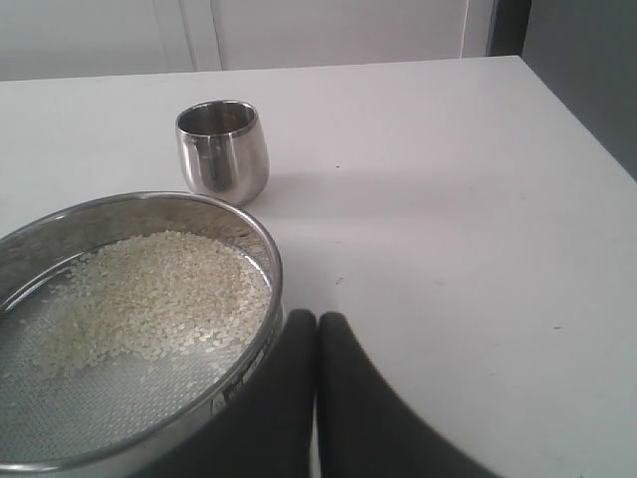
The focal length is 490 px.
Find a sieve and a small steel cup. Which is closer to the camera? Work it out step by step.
Sieve: at (98, 422), depth ≈ 27.9 cm
Small steel cup: at (213, 168), depth ≈ 40.0 cm
Comparison: 27.9 < 40.0
Closer to the camera: sieve
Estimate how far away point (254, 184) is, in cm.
42.4
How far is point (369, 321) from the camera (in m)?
0.33
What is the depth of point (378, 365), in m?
0.30
